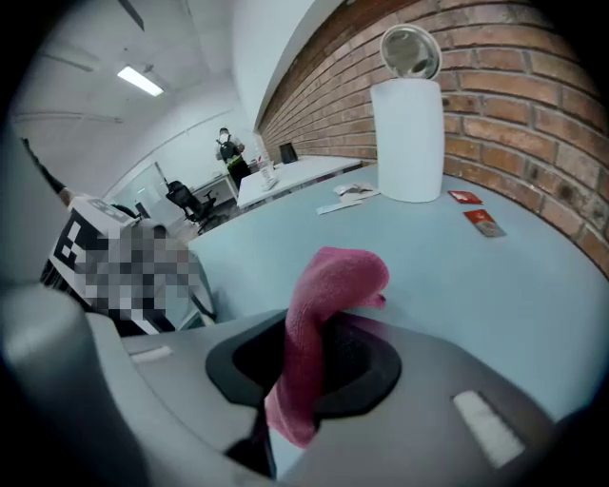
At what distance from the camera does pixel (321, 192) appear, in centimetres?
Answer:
37.5 cm.
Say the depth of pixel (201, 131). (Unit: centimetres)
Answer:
243.1 cm.
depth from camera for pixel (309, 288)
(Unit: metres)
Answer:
0.093 m.
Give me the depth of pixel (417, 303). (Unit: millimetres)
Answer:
111 mm.
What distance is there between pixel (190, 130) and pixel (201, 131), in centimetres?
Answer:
26.9 cm.
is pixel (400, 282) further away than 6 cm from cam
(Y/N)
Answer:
Y.
